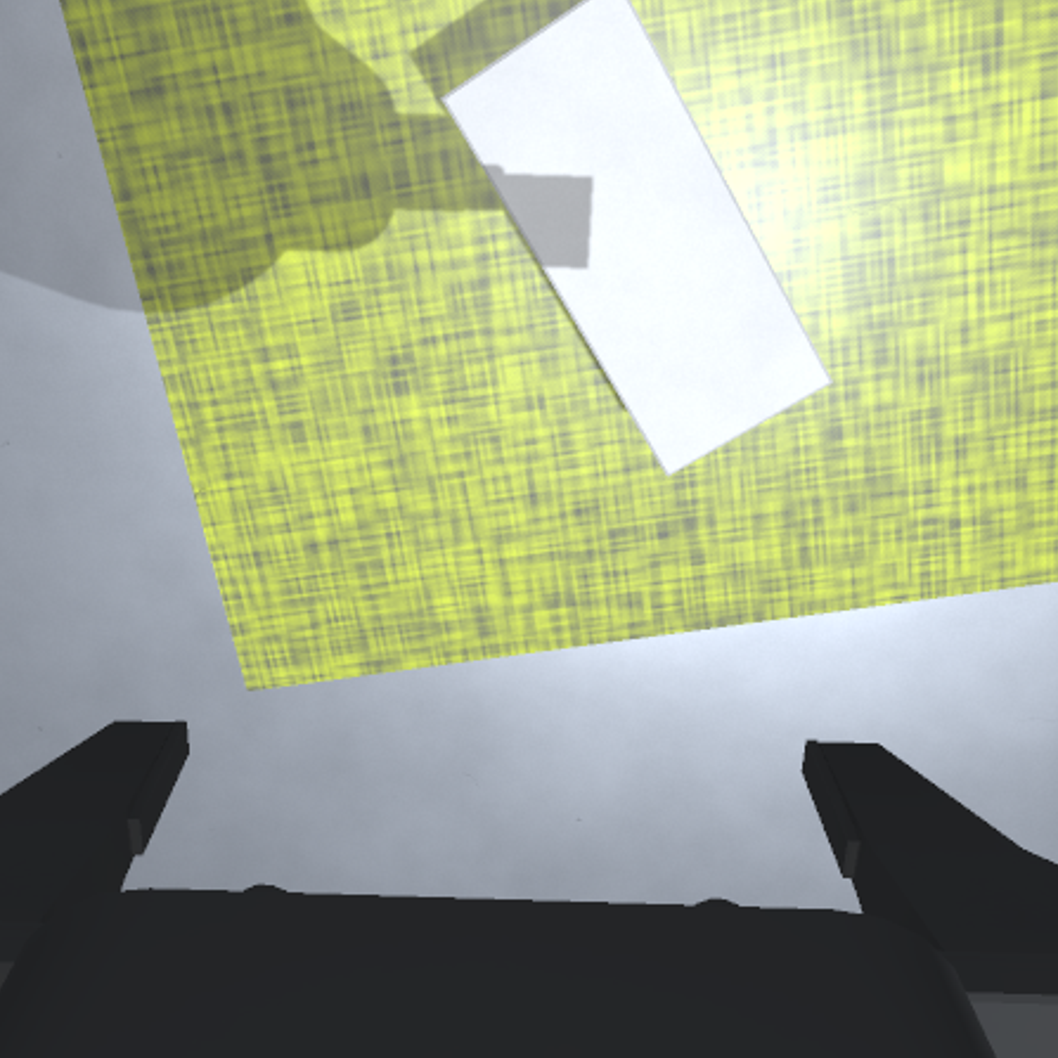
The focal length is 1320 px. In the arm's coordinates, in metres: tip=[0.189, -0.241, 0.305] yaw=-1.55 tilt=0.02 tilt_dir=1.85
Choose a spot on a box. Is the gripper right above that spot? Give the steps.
Box: pixel (637, 230)
Where the gripper would land: (523, 318)
Gap right in the image: about 0.027 m
Gap up in the image: about 0.031 m
Image right, in the arm's axes = (cos(yaw), sin(yaw)) = (cos(-1.55), sin(-1.55)) = (0.021, -1.000)
Image up, in the arm's axes = (-sin(yaw), cos(yaw)) = (1.000, 0.021)
Move = gap right * image right + gap up * image up = 0.027 * (0.021, -1.000) + 0.031 * (1.000, 0.021) = (0.032, -0.026) m
New position = tip + move = (0.189, -0.241) + (0.032, -0.026) = (0.221, -0.267) m
Distance to move = sqrt(0.032^2 + (-0.026)^2) = 0.041 m
Lined up (within 0.02 m)? 0.041 >= 0.02, so no
